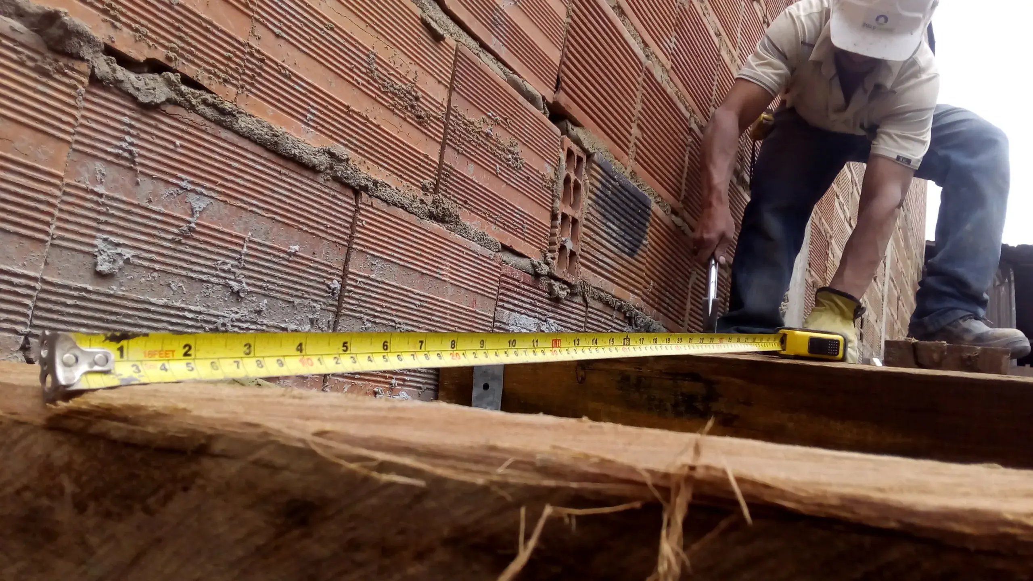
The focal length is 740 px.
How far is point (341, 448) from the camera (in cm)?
37.7
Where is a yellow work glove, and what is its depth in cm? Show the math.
Location: (837, 317)
Edge pixels: (818, 289), (858, 359)
Span in pixels = √((858 - 818)² + (359 - 289)²) = 81 px
Physical span ≈ 13.5 cm
Distance from the camera = focal length × physical span / span in pixels = 740 × 13.5 / 81 = 123.3 cm
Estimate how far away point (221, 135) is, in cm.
71.2
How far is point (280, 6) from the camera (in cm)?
74.7
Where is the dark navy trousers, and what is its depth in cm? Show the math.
Location: (813, 175)
Edge pixels: (739, 235), (1007, 197)
Span in pixels = √((1007 - 739)² + (235 - 197)²) = 271 px
Physical span ≈ 52.3 cm
Distance from the camera = focal length × physical span / span in pixels = 740 × 52.3 / 271 = 142.8 cm
